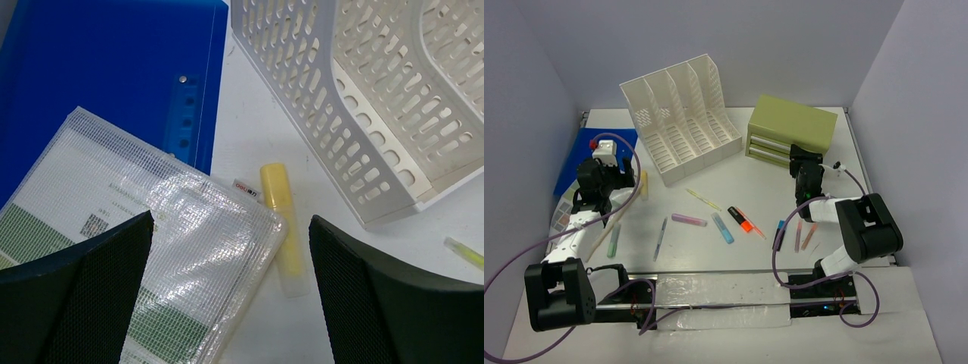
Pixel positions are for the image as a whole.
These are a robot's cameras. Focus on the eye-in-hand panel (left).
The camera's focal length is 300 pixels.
* **the yellow highlighter seen at (278, 204) depth along approach from the fingertips:** 7.2 centimeters
* **the yellow highlighter seen at (278, 204) sideways correction:** right: 3.8 centimeters
